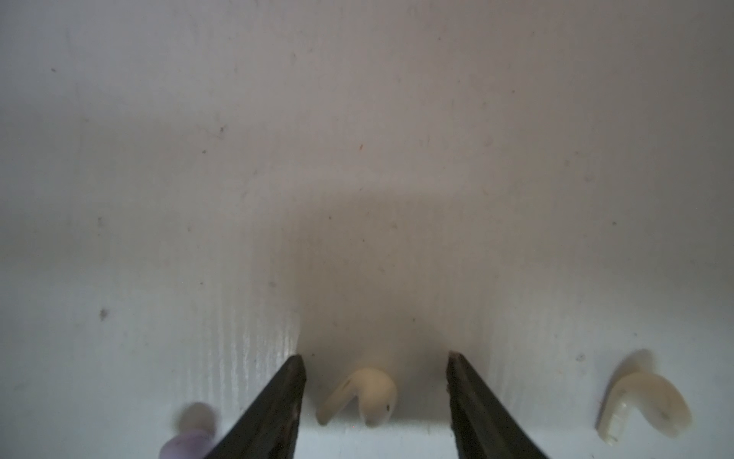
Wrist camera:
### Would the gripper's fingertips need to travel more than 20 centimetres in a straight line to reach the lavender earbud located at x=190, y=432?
no

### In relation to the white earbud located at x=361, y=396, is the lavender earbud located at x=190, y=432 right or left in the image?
left

